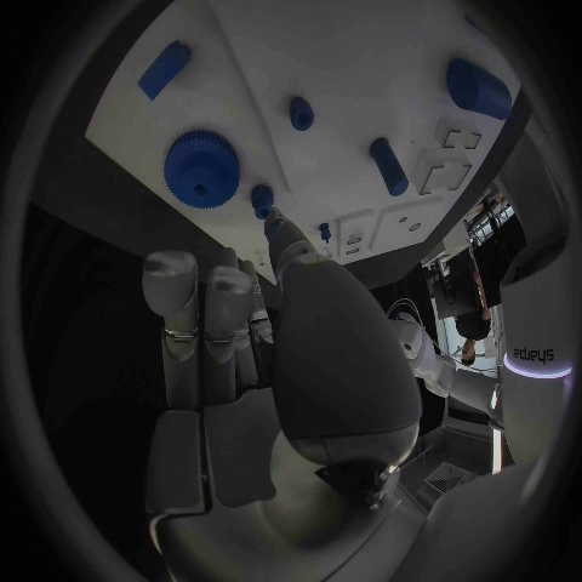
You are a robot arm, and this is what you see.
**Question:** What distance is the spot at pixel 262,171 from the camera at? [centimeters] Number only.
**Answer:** 12.9

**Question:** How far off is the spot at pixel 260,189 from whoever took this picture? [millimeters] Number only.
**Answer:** 140

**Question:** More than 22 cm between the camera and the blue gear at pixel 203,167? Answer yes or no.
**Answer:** No

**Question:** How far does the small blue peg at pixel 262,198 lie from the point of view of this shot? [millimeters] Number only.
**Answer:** 139

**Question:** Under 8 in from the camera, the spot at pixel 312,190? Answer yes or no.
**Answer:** Yes

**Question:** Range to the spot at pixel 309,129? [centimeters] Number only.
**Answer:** 8.9

